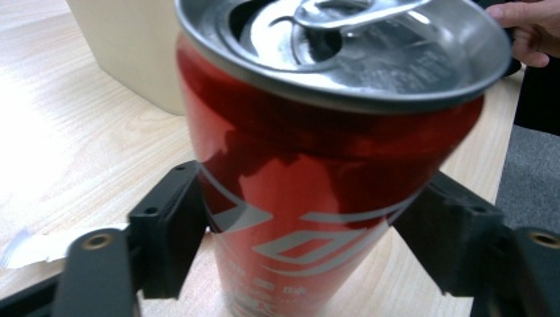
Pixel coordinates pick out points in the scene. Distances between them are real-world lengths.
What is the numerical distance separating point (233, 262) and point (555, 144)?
1797 millimetres

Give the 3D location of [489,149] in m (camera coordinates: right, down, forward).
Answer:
(0.185, -0.008, 0.251)

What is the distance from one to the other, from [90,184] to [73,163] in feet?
0.083

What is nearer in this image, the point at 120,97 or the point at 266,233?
the point at 266,233

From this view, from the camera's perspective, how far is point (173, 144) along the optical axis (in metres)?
0.222

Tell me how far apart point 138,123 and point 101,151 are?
36 mm

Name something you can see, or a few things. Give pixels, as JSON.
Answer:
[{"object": "can", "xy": [316, 198]}]

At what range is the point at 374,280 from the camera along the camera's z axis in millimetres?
168

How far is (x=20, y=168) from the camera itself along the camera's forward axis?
19.5 centimetres

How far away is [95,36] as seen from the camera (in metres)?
0.236

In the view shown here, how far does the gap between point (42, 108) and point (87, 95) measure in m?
0.034

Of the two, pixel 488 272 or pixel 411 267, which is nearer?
pixel 488 272

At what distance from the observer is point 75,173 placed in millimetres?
196

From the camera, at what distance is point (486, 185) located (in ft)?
0.738

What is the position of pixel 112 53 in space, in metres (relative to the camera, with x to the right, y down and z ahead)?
(-0.138, -0.087, 0.236)

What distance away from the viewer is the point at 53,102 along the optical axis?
0.239 metres

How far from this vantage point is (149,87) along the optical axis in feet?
0.768

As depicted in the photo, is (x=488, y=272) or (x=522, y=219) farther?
(x=522, y=219)
